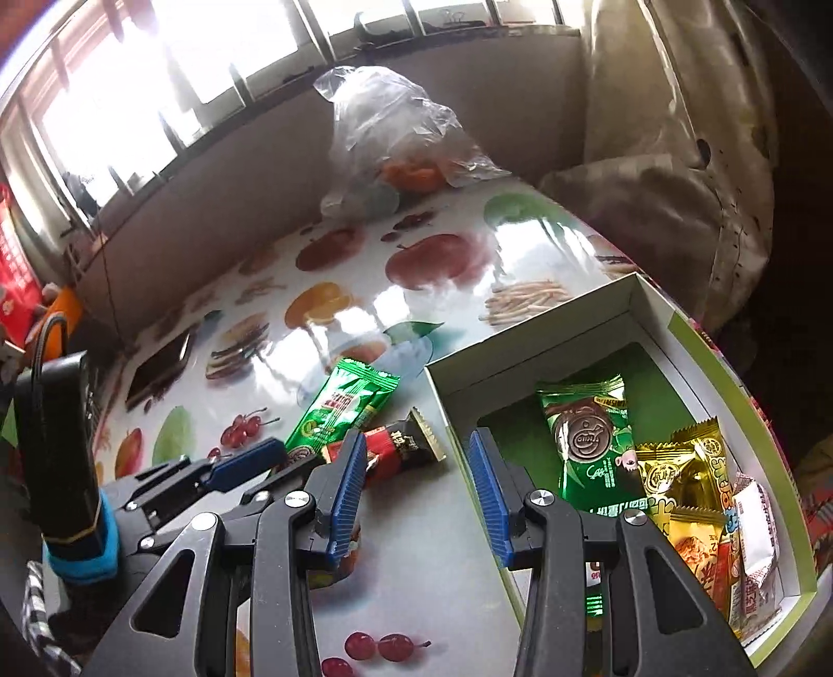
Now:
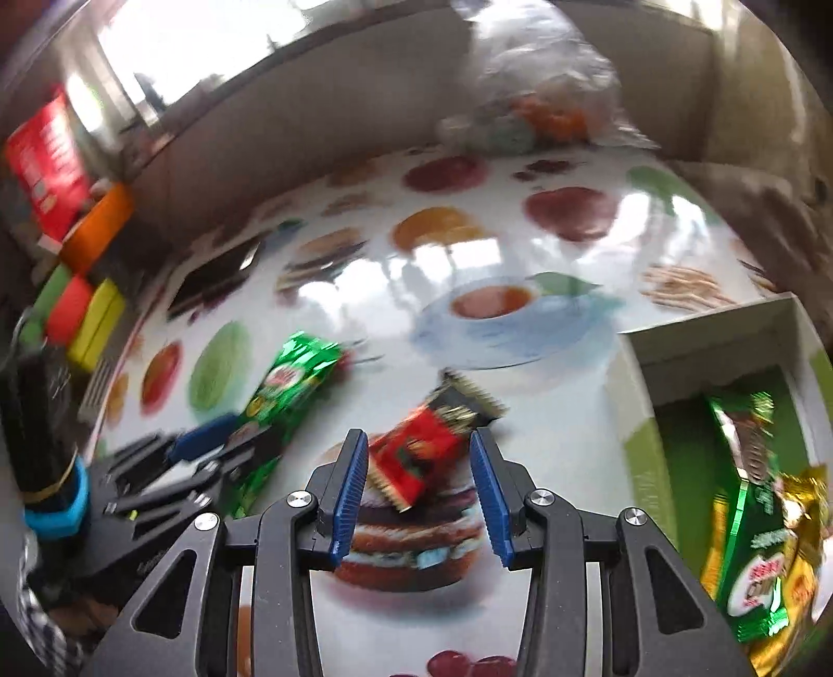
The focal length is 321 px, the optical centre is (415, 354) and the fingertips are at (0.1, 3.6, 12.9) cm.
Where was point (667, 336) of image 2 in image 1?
[481, 354]
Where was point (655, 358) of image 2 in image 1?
[480, 375]
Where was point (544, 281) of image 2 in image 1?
[394, 332]
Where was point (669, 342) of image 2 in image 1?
[487, 359]
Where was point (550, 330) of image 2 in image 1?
[400, 371]
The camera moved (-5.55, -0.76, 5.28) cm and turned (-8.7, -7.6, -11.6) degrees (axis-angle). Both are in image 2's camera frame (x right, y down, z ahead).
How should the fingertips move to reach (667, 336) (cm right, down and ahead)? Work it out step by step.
In image 1: (481, 354)
Lens distortion: too large to triangulate
Depth by eye ≈ 11.2 cm
Right of the camera ≈ 11.4 cm
Down from the camera ≈ -0.8 cm
Offset = (right, down, depth) - fingertips = (11.4, -0.8, 11.2) - (0.1, 3.6, 12.9) = (11.3, -4.4, -1.7) cm
Between the fingers? no
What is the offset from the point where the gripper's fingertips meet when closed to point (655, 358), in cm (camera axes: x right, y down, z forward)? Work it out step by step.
In image 1: (480, 375)
Lens distortion: too large to triangulate
Depth by eye ≈ 12.5 cm
Right of the camera ≈ 11.8 cm
Down from the camera ≈ 0.2 cm
Offset = (right, down, depth) - fingertips = (11.8, 0.2, 12.5) - (0.1, 3.6, 12.9) = (11.7, -3.4, -0.4) cm
Between the fingers? no
